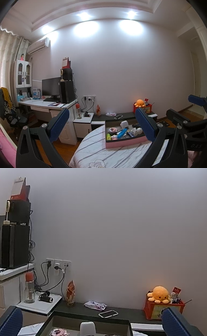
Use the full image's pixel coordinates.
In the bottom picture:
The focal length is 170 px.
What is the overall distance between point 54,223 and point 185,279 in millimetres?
1355

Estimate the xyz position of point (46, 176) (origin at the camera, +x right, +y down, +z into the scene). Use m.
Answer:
(-0.543, -0.761, 1.465)

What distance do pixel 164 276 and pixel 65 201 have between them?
1.145 metres

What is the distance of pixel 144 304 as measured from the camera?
1504mm

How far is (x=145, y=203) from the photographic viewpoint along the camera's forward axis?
4.712ft

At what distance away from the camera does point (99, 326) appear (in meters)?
0.551

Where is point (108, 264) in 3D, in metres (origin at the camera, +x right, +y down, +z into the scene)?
(0.043, 0.109, 1.495)

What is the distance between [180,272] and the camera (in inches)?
57.60

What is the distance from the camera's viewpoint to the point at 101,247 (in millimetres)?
1487

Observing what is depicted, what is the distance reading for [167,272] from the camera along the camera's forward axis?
1471 mm

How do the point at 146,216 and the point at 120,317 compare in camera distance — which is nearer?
the point at 120,317

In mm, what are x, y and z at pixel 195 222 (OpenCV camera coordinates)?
(889, -288, 1419)

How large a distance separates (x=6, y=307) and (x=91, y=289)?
2.543ft

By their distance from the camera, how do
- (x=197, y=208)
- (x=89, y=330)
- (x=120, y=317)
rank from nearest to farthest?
(x=89, y=330) → (x=120, y=317) → (x=197, y=208)

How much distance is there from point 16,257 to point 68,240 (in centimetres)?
49.3

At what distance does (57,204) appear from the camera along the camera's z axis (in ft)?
4.855

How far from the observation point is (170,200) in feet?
4.657

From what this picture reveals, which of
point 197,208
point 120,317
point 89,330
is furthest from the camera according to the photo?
point 197,208

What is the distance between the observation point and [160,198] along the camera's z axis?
56.04 inches

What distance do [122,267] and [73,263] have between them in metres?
0.449

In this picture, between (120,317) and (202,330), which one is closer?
(120,317)

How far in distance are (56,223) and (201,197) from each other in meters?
1.439
